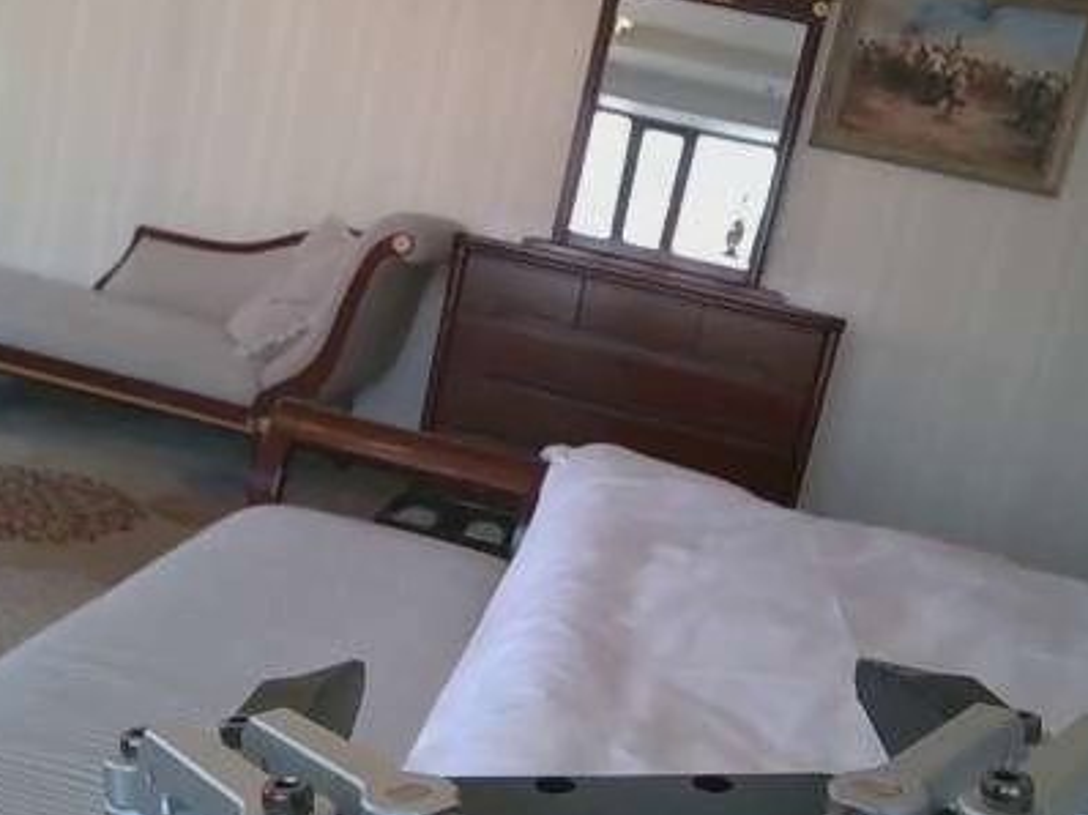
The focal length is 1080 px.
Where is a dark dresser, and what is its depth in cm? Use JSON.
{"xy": [569, 345], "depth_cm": 317.0}
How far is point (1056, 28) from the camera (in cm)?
332.1
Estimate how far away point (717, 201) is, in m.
3.491
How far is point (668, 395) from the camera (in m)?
3.167
